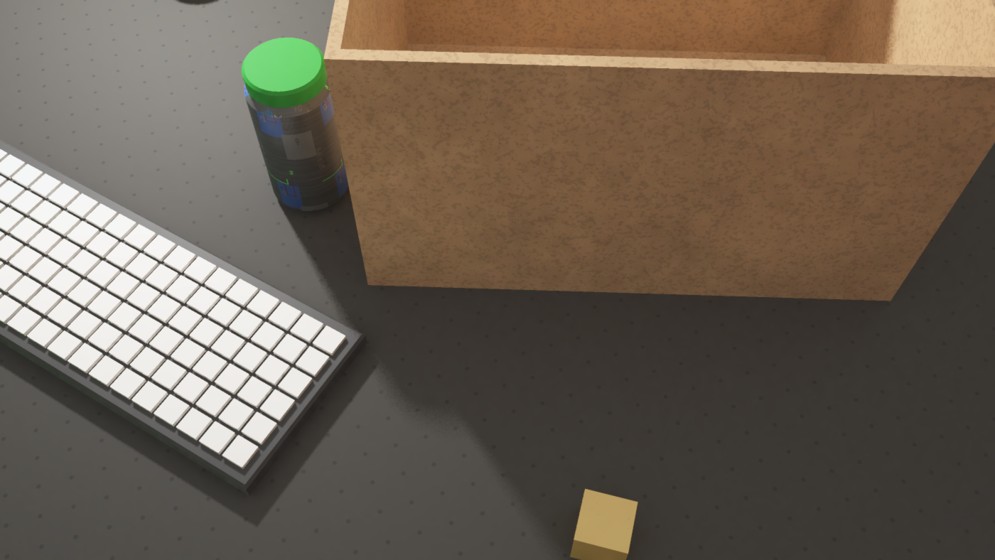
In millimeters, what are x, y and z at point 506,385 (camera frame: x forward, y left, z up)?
(643, -6, -72)

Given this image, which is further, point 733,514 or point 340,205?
point 340,205

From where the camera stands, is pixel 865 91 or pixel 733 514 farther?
pixel 733 514

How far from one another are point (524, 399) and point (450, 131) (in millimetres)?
195

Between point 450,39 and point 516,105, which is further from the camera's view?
point 450,39

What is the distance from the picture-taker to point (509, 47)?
2.702 ft

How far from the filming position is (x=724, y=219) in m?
0.61

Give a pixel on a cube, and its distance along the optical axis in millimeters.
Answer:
(603, 527), 556 millimeters

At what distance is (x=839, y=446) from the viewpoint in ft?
2.03

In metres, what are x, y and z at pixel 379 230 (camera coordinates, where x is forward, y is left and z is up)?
(0.632, 0.079, 0.033)

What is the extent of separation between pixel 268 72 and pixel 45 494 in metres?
0.31

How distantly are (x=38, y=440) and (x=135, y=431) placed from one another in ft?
0.20

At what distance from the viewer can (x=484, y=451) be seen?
616 millimetres

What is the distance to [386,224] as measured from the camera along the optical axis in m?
0.63

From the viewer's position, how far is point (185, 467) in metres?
0.61

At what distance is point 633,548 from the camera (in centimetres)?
58.1

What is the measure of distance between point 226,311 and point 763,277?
377 mm

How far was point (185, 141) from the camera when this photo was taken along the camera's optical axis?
76.5cm
